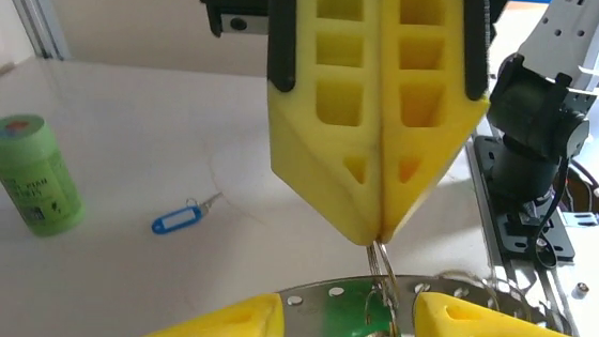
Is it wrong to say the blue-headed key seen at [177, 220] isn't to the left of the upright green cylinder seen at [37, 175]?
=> no
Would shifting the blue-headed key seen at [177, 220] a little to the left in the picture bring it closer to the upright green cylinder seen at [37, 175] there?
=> yes
